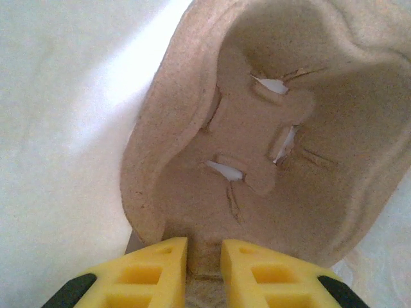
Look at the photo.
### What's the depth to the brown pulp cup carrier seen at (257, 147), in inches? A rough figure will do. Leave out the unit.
5

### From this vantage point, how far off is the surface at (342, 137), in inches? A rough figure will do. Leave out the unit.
5

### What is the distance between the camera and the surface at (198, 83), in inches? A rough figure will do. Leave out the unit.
3

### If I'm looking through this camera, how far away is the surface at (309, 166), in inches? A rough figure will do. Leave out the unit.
5

